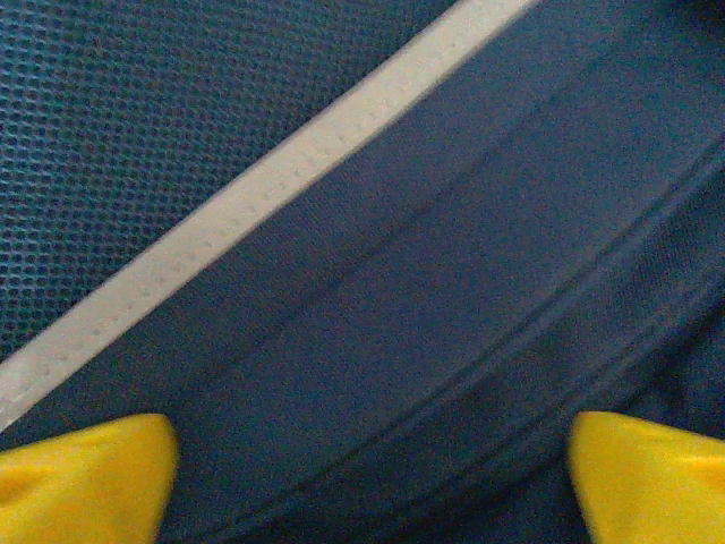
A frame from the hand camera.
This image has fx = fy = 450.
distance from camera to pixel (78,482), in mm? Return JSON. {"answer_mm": 69}
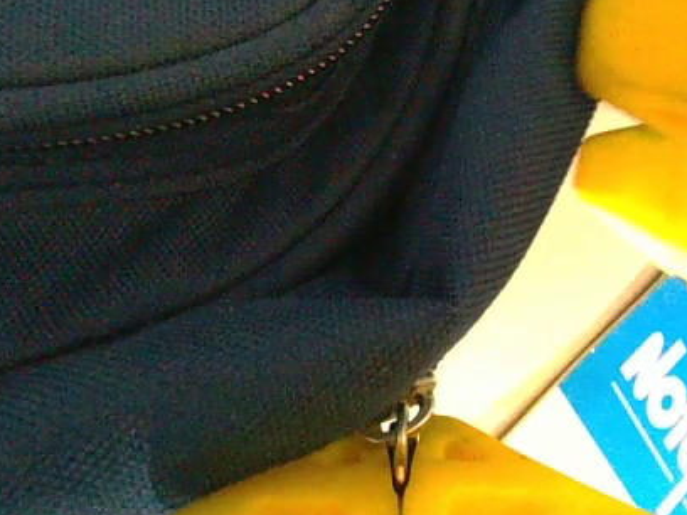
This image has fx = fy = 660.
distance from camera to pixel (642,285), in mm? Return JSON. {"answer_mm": 222}
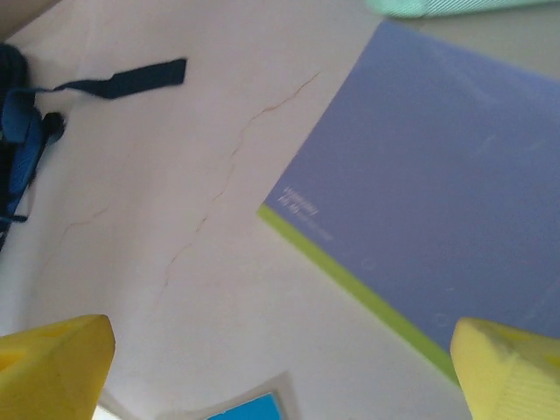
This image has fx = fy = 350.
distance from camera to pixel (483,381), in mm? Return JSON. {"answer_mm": 81}
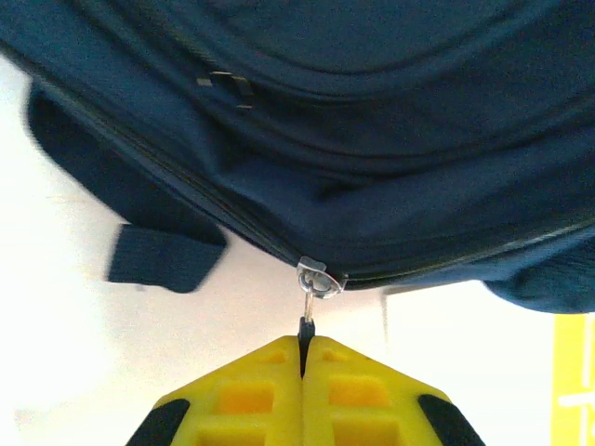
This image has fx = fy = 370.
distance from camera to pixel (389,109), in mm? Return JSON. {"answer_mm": 121}
